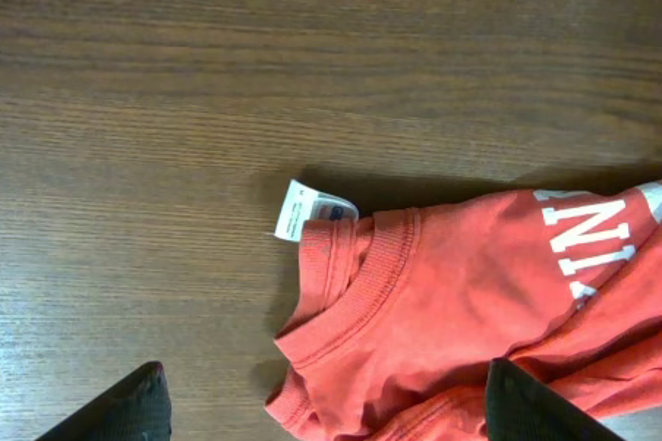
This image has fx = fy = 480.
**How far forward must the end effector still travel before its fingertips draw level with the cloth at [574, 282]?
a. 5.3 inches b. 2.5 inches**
a.

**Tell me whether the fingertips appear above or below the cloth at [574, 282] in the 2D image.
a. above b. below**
b.

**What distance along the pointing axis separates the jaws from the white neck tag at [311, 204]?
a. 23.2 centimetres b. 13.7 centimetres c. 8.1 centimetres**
b.

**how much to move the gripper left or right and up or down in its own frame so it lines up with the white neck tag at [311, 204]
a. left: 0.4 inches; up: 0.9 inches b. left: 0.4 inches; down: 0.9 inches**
b.

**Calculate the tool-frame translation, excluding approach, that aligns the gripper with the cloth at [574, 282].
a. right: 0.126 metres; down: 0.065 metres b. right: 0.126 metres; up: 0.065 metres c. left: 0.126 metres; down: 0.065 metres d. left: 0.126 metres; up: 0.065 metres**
a.

